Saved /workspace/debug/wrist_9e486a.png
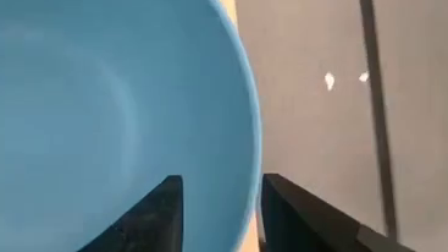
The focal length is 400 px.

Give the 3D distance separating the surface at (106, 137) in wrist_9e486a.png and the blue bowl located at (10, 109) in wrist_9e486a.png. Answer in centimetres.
~4.4 centimetres
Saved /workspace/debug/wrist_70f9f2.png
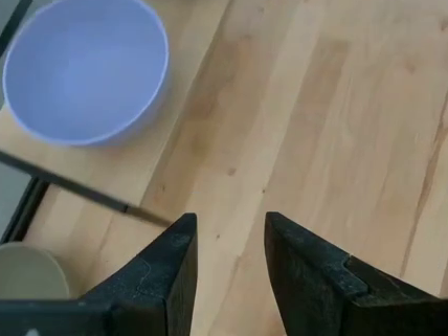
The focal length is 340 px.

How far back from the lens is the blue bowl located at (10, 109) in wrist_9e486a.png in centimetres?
Approximately 16.5 centimetres.
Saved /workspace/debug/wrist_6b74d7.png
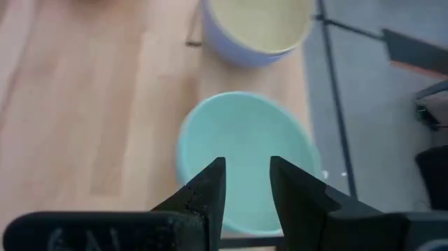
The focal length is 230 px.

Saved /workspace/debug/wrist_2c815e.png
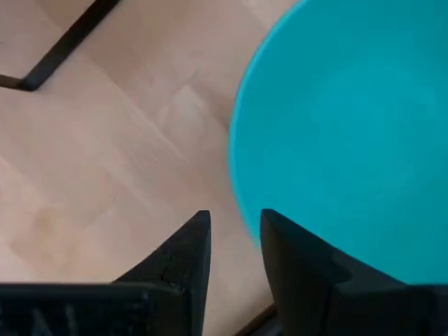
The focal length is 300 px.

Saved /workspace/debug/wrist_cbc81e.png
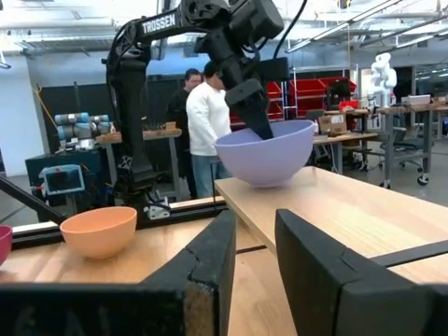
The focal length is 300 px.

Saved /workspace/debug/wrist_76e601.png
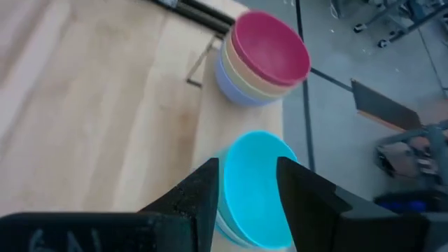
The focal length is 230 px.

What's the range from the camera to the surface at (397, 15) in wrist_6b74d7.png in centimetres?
257.2 centimetres from the camera.
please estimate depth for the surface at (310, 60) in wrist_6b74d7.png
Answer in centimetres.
The camera is 188.3 centimetres from the surface at (310, 60) in wrist_6b74d7.png.
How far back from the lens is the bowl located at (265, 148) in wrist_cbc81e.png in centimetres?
About 38.0 centimetres.
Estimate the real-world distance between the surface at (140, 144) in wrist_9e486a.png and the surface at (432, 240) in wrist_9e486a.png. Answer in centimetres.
Close to 182.3 centimetres.
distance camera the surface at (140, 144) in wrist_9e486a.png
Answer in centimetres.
Close to 17.8 centimetres.
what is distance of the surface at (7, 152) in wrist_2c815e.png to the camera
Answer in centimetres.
It's 20.2 centimetres away.
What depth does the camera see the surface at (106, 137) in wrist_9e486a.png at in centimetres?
It's about 17.9 centimetres away.
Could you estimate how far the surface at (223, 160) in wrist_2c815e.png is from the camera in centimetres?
Approximately 20.8 centimetres.
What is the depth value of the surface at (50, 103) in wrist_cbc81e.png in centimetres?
Roughly 367.6 centimetres from the viewpoint.
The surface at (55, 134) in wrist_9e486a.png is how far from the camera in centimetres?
17.2 centimetres from the camera.
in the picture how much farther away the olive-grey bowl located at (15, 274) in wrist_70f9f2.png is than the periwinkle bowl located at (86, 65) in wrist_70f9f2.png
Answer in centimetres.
9.4 centimetres more distance.
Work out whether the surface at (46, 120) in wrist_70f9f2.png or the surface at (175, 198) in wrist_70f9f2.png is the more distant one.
The surface at (175, 198) in wrist_70f9f2.png lies farther out.
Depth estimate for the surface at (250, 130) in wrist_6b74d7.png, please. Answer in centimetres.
Estimated at 23.9 centimetres.
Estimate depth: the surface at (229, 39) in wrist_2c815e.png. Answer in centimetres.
19.8 centimetres, roughly.
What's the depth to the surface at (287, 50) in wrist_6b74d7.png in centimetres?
Depth: 29.5 centimetres.
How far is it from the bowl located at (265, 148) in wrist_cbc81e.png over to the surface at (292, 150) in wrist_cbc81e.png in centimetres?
3.6 centimetres
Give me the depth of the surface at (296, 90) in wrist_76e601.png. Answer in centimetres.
216.8 centimetres or so.
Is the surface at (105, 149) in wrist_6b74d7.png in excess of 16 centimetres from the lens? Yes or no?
yes
